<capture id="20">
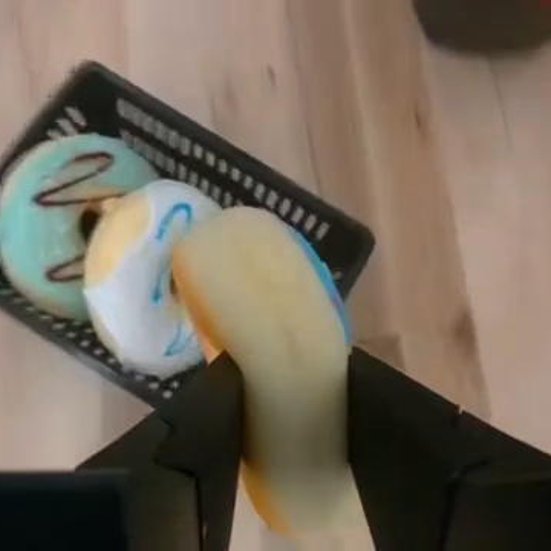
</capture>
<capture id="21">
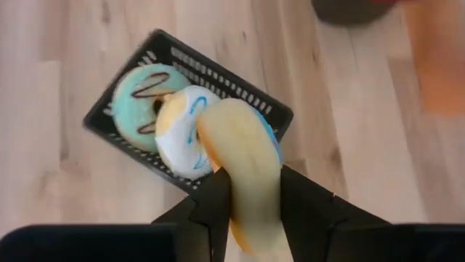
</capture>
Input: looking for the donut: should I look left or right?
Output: left
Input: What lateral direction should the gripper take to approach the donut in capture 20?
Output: left
